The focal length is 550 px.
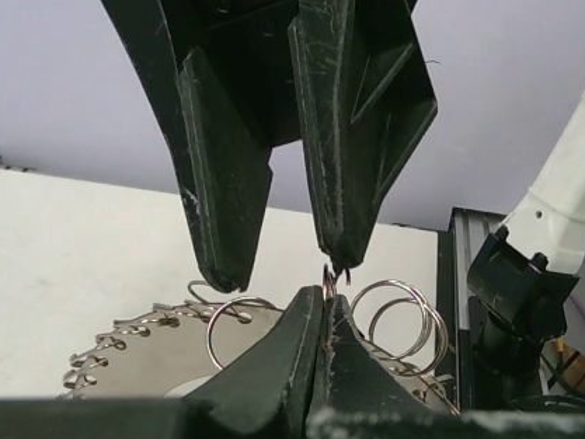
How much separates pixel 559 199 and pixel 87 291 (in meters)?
0.505

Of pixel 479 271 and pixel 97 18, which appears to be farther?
pixel 97 18

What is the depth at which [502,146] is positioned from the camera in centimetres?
74.1

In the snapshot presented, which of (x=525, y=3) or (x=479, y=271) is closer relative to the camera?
(x=479, y=271)

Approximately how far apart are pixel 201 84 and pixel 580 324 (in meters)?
0.597

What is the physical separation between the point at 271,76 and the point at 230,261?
6.8 cm

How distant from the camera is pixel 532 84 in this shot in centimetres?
69.2

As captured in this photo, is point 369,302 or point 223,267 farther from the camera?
point 369,302

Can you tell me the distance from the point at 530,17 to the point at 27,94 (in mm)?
728

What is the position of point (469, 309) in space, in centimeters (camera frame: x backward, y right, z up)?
(-62.1, 20.5, -10.4)

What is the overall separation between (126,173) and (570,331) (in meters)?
0.686

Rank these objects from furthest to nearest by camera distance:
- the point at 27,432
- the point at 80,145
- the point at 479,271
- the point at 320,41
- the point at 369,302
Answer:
1. the point at 80,145
2. the point at 369,302
3. the point at 479,271
4. the point at 320,41
5. the point at 27,432

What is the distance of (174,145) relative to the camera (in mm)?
166

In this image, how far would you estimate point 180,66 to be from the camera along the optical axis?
0.165 meters

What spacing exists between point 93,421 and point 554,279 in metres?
0.482

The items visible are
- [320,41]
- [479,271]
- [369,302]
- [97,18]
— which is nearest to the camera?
[320,41]

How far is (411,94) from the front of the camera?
0.569 ft

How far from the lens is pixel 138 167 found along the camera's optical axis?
0.897 meters

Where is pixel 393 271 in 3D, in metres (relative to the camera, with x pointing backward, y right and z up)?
(-0.690, 0.129, -0.066)

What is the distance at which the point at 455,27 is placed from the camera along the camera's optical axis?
680 mm

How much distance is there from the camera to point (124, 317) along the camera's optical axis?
0.606 metres

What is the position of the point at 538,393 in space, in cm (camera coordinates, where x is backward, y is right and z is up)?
(-51.3, 24.0, -17.0)

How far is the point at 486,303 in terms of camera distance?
493 mm
